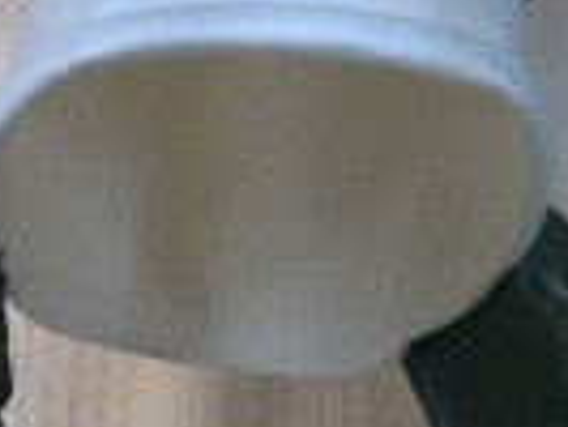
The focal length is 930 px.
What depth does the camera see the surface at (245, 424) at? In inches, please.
About 7.3in.
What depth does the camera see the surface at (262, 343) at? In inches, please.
About 3.9in.
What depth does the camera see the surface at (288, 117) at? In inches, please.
About 3.0in.
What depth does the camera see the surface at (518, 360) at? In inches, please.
About 3.5in.
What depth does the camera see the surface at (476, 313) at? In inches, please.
About 3.8in.
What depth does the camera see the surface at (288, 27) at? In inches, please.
About 2.7in.
